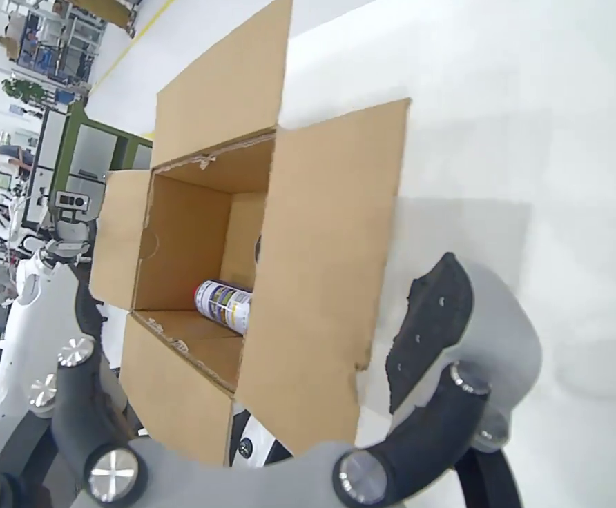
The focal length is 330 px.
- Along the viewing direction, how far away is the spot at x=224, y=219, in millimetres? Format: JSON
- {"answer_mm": 581}
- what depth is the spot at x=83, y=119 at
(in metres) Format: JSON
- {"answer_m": 1.49}
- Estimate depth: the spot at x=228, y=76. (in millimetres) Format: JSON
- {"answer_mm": 329}
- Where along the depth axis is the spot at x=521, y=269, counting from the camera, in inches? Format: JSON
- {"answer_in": 11}
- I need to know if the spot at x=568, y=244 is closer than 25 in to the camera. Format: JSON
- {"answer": true}
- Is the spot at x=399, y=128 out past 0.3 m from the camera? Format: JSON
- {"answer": false}
